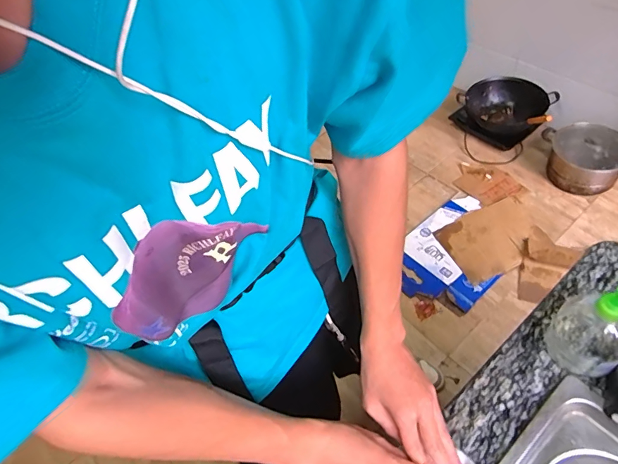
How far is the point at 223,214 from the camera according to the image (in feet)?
0.88

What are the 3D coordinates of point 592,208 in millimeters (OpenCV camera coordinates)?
(1079, -90, 1480)

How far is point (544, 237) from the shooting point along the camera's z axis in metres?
1.44

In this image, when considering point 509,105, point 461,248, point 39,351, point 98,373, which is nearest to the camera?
point 39,351

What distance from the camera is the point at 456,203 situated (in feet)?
5.36

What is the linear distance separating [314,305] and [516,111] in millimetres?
1627

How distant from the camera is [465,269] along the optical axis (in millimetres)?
1435

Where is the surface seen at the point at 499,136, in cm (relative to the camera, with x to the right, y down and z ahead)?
(81.9, -41.0, 170.3)

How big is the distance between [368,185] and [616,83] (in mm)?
1621

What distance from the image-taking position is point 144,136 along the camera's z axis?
0.669 feet

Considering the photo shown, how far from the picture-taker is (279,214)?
33.0 cm

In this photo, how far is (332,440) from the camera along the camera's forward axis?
1.438 ft

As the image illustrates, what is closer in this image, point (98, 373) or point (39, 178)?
point (39, 178)

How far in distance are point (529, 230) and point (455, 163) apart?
1.489 feet

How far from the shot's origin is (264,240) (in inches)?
13.27

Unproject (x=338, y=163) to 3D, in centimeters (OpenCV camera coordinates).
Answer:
(3.1, -6.9, 41.1)

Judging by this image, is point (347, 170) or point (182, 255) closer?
point (182, 255)

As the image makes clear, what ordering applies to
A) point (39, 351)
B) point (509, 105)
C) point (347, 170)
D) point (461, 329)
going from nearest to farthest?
1. point (39, 351)
2. point (347, 170)
3. point (461, 329)
4. point (509, 105)

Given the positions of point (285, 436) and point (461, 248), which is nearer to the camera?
point (285, 436)

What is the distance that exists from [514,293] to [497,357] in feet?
3.05

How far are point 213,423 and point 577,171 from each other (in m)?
1.59

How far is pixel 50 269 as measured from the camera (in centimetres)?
21.8

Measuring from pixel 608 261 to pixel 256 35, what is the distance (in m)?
0.62
